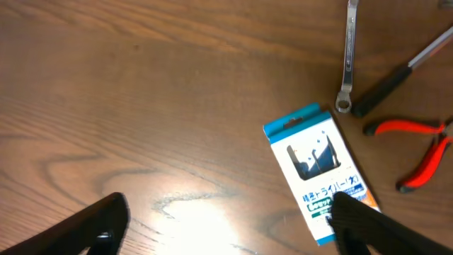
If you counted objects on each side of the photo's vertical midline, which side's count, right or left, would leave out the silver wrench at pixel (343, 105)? left
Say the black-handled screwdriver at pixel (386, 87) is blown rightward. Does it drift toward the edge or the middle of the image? the edge
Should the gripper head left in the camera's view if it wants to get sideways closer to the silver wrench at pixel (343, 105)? no
